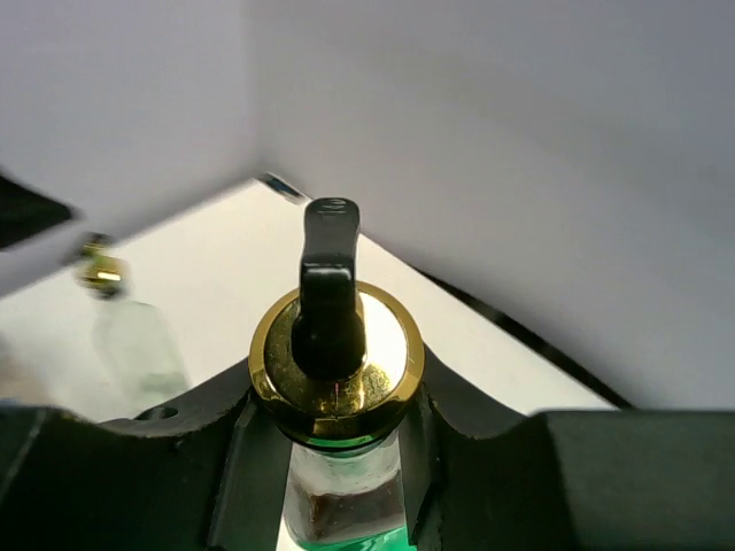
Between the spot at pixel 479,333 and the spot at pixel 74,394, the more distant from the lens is the spot at pixel 479,333.
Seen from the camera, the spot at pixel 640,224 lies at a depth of 53.1 cm.
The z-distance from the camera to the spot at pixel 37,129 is 64.4 cm.
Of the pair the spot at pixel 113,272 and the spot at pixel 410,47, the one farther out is the spot at pixel 410,47.
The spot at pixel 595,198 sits 55.5 cm from the camera.
